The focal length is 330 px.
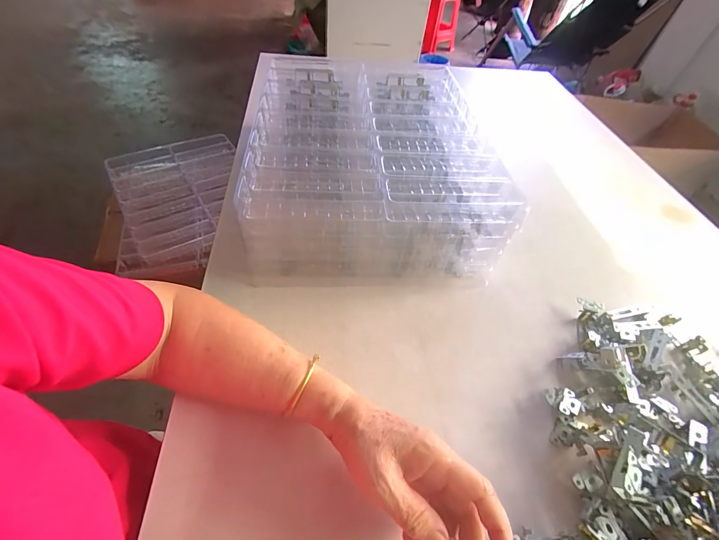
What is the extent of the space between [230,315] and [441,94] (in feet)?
1.88

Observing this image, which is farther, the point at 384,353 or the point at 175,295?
the point at 384,353

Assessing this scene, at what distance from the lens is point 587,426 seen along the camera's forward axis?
36.1 cm

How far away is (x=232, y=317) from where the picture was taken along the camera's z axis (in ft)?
1.12

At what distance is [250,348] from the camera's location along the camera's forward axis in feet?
1.04

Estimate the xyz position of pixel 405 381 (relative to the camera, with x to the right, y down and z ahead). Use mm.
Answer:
(53, 129, 385)

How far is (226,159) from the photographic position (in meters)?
1.02

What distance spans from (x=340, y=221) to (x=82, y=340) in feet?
0.85

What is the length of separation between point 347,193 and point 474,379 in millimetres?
276

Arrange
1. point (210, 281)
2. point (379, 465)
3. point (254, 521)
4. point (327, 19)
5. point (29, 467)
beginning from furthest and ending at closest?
point (327, 19) > point (210, 281) > point (254, 521) > point (379, 465) > point (29, 467)

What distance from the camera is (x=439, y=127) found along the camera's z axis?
1.828 ft

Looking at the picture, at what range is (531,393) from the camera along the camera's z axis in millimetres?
390

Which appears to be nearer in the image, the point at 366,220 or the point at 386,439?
the point at 386,439

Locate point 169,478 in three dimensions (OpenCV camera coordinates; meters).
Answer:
(-0.174, 0.191, 0.303)

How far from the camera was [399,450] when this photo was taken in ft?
0.84

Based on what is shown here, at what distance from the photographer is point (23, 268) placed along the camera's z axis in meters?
0.22

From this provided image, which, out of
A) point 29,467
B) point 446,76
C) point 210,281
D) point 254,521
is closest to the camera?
point 29,467

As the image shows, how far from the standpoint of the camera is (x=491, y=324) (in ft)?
1.47

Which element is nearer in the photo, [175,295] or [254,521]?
[254,521]

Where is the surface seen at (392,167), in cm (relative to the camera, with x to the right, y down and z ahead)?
(4.7, -14.7, 47.6)

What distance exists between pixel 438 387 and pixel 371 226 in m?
0.20

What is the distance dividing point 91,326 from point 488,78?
3.776ft

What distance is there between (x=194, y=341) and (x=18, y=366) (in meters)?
0.12
